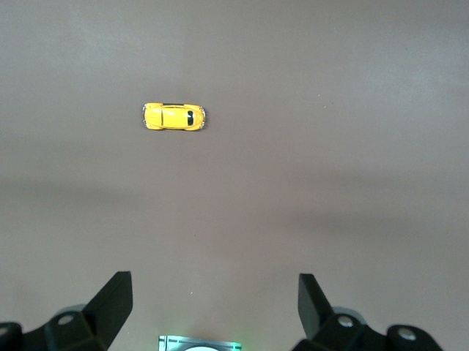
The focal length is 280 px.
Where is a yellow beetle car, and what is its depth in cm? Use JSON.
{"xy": [160, 116], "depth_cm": 49.7}
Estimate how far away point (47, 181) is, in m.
0.56
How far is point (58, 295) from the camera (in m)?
0.63
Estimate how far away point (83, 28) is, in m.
0.49
